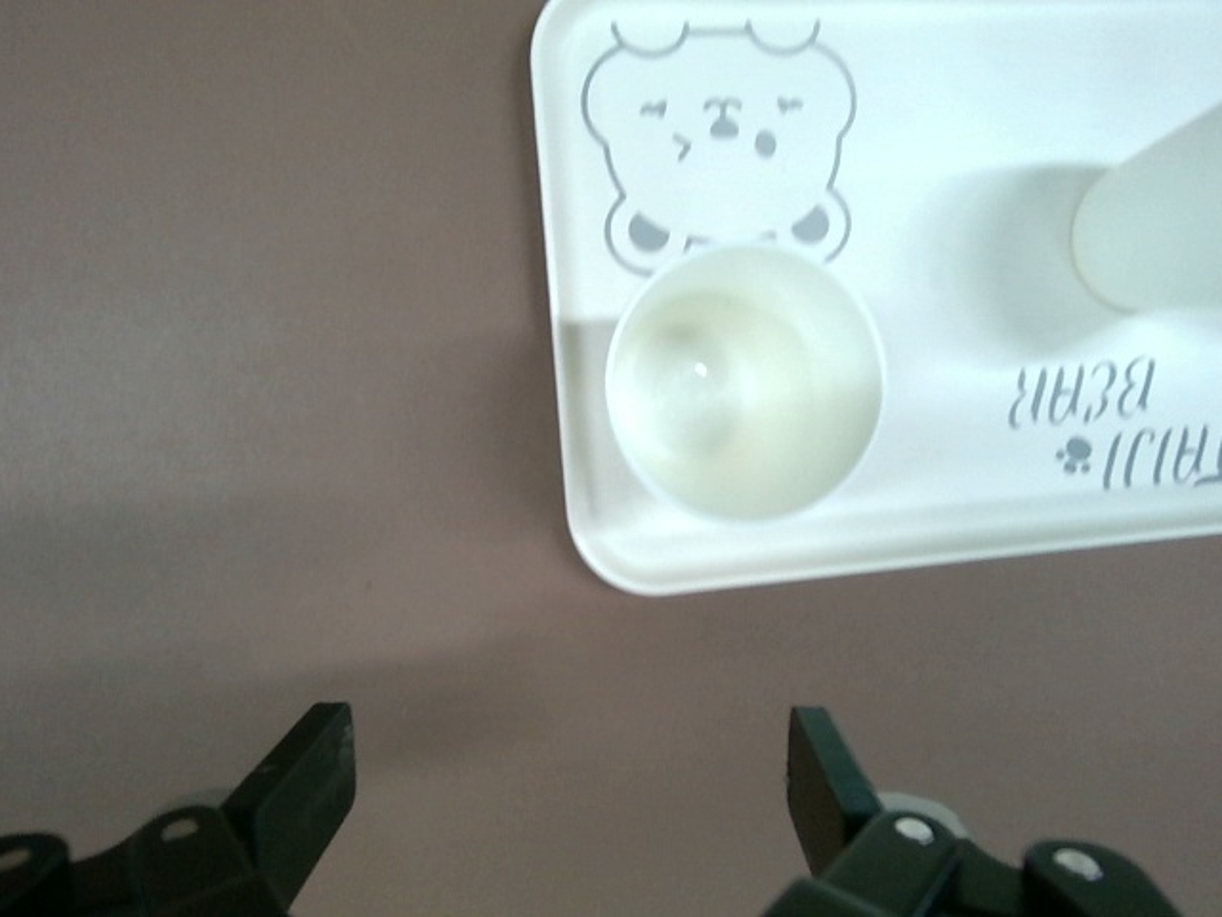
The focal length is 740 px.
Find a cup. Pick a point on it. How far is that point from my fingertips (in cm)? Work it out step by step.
Where the fingertips would meet: pixel (570, 746), depth: about 16.4 cm
Cup: pixel (745, 362), depth: about 28.1 cm
Ahead = object depth - fingertip depth = 28.1 - 16.4 = 11.7 cm
Right of the fingertips: about 5.9 cm
Down from the fingertips: about -10.2 cm
Total distance = sqrt(ahead^2 + right^2 + down^2) = sqrt(11.7^2 + 5.9^2 + (-10.2)^2) = 16.6 cm
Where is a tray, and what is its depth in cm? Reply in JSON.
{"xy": [919, 144], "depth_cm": 28.5}
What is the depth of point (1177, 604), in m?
0.311
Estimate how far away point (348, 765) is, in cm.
15.2
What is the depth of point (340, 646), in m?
0.269
